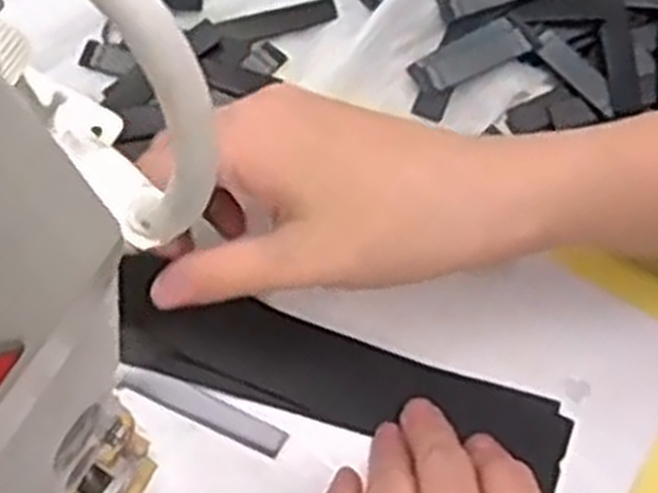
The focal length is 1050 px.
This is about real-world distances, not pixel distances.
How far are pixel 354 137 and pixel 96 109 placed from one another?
0.112 m

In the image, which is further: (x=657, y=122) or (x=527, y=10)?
(x=527, y=10)

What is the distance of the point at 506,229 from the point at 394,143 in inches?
1.69

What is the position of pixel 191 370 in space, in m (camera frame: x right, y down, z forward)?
(-0.048, 0.043, 0.371)

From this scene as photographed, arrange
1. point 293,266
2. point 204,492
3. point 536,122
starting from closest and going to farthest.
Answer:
point 293,266, point 204,492, point 536,122

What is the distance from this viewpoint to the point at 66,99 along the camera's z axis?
0.383 metres

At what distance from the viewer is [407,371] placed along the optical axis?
375mm

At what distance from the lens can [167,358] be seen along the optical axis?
37.2cm

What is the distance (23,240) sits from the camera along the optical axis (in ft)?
0.544

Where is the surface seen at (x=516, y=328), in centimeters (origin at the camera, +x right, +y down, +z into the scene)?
(6.7, 2.9, 37.9)

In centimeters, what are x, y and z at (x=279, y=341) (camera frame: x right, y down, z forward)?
(-1.8, 3.4, 37.7)

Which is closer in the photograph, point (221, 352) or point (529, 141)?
point (529, 141)

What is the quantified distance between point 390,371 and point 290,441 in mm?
43

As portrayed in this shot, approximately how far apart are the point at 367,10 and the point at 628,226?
0.154 m

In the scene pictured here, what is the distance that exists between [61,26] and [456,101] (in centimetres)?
16.0

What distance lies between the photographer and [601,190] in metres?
0.321

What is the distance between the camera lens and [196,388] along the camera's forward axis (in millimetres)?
371

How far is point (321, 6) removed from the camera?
42.4 centimetres

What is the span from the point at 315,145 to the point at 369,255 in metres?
0.038

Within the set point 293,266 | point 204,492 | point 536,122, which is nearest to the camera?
point 293,266

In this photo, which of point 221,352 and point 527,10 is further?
point 527,10

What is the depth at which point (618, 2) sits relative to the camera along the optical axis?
419 mm

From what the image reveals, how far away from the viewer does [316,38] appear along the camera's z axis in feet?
1.371
